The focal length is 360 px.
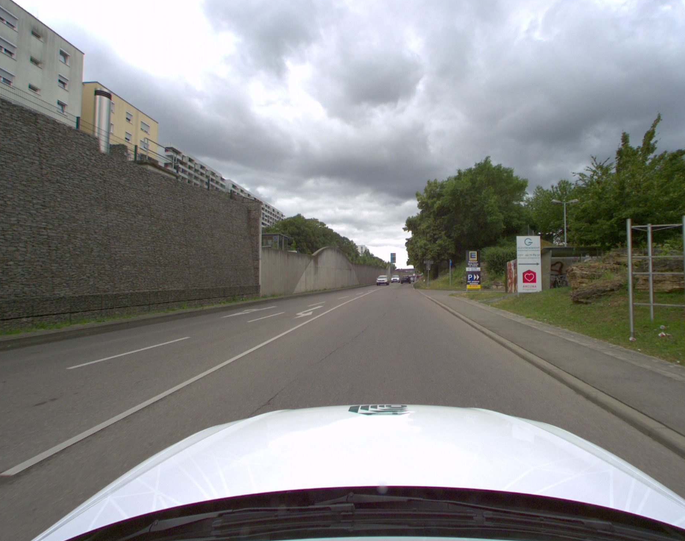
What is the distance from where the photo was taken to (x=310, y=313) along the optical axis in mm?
14371

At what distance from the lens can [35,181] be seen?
36.1ft

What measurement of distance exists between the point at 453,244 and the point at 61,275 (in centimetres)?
3650

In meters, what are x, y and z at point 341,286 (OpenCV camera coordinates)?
(0.11, 1.93, 43.51)

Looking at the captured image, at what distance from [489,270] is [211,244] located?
84.0 ft

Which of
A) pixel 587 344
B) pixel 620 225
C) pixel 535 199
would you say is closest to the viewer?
pixel 587 344

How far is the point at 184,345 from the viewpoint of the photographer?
8.35 meters

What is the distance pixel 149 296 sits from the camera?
14.1m

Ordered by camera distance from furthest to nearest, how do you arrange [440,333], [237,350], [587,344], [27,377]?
1. [440,333]
2. [237,350]
3. [587,344]
4. [27,377]

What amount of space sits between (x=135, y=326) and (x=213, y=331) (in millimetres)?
3257

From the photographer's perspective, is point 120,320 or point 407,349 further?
point 120,320

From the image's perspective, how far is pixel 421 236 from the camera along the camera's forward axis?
4214 centimetres

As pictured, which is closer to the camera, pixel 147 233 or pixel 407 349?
pixel 407 349

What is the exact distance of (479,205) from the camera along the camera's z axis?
37.6 m

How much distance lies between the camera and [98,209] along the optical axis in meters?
12.8

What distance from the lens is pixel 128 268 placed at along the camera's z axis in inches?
540

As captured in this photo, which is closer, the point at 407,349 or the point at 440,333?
the point at 407,349

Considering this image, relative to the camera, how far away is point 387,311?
567 inches

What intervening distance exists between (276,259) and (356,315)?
13.1m

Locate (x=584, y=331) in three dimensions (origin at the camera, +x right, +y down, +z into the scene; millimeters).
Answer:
(5583, 1392, 7755)

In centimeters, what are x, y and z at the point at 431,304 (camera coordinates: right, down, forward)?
(435, 162, 1678)

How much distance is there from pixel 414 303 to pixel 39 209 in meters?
14.2

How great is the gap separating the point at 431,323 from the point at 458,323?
2.65ft
